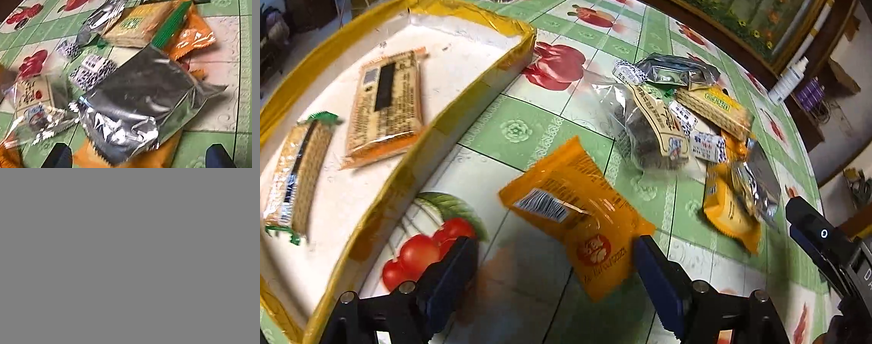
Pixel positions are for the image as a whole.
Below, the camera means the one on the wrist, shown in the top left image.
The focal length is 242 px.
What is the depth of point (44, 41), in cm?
36.2
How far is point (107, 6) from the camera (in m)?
0.249
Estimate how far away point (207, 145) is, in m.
0.161
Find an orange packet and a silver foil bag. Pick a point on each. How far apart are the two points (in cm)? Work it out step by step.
Orange packet: pixel (139, 166), depth ≈ 15.3 cm
Silver foil bag: pixel (142, 104), depth ≈ 15.2 cm
Offset in the image plane ≈ 4.2 cm
Depth offset = 15.3 − 15.2 = 0.1 cm
Distance = √(offset in the image plane² + depth offset²) = √(4.2² + 0.1²) = 4.2 cm
